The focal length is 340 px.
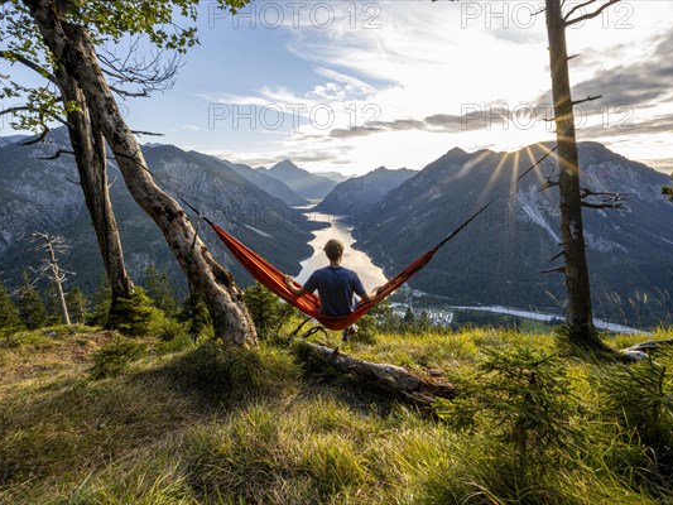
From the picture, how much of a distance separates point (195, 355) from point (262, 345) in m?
0.80

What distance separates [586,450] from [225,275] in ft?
13.4

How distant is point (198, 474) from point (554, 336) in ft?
18.9

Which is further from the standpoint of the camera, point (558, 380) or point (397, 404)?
point (397, 404)

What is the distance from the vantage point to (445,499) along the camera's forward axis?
5.49 feet

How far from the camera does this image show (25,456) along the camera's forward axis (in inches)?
96.6

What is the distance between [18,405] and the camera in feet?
10.5

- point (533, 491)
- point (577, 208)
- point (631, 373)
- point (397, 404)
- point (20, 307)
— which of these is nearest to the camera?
point (533, 491)

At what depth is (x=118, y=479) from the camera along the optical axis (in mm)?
2122

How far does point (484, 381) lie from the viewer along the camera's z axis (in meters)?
1.99

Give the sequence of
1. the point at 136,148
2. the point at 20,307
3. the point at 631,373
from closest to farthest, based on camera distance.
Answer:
the point at 631,373, the point at 136,148, the point at 20,307

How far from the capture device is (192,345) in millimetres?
4919

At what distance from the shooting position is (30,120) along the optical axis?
5469mm

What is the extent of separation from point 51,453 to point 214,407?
128 centimetres

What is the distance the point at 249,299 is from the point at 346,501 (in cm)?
466

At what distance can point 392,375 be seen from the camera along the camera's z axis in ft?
12.1

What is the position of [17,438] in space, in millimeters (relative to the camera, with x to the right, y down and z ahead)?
(-2463, 1436, 2577)

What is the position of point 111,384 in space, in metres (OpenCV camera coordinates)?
(-2.49, 1.46, 3.71)

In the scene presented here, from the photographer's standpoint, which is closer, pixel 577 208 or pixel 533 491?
pixel 533 491

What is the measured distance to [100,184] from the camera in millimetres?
7511

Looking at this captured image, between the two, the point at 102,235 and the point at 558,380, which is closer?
the point at 558,380

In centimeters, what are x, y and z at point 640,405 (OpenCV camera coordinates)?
(175, 88, 198)

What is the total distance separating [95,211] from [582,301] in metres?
9.82
